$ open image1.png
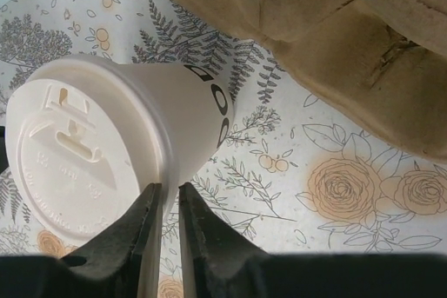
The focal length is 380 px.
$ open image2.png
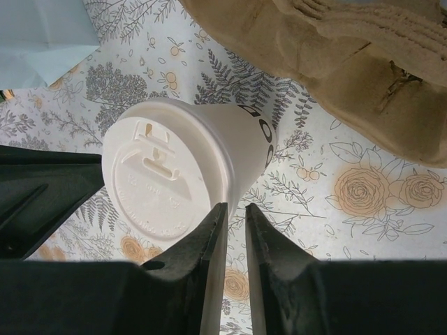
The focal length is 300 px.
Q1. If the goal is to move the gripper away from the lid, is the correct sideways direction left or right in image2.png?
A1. right

